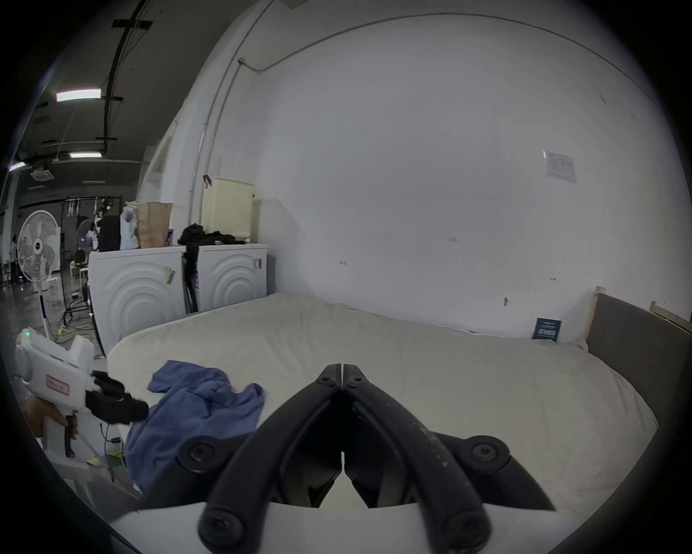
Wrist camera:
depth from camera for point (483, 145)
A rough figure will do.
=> 793 mm
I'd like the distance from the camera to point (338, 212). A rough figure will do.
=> 1266 mm
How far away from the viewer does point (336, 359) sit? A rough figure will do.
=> 632 mm
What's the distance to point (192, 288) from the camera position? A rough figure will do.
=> 1013 mm
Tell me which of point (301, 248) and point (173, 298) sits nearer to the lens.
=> point (173, 298)
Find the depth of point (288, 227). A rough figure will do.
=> 1490 mm
